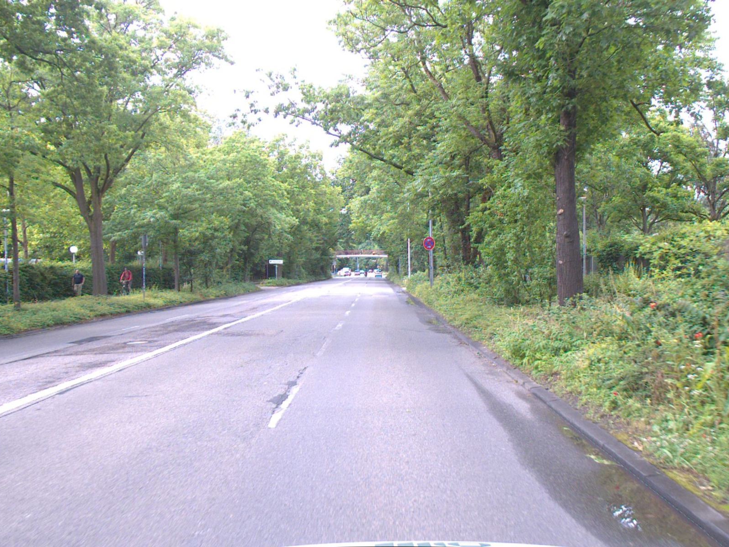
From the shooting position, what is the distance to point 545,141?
12.2 meters

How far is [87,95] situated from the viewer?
65.2 ft

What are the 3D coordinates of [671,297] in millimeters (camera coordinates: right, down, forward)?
(3189, 237, 7516)

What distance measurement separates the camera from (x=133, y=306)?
31295mm

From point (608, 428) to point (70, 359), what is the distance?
990 centimetres

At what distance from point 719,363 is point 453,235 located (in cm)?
2777

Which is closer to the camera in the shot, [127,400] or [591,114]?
[127,400]

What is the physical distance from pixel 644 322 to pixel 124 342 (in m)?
12.3

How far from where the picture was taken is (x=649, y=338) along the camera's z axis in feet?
23.3

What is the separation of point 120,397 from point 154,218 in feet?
104

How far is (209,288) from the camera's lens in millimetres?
47155

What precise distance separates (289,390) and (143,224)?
35958mm

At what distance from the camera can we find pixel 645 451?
5841mm

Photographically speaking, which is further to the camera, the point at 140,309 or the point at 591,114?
the point at 140,309

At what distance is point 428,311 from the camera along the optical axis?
27338mm

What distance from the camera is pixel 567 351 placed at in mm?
10120

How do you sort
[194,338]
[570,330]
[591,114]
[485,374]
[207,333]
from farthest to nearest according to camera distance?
[207,333] > [194,338] > [591,114] > [485,374] > [570,330]

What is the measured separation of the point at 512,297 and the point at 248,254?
44360mm

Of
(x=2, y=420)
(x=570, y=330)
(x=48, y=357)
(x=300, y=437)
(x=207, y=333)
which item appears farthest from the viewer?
(x=207, y=333)

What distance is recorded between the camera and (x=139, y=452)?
626cm

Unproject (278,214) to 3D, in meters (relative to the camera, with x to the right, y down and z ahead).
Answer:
(-7.86, -5.18, 67.50)

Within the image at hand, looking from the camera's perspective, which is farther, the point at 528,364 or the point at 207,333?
the point at 207,333

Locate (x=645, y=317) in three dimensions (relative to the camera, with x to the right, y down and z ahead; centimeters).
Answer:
(286, 43, 738)
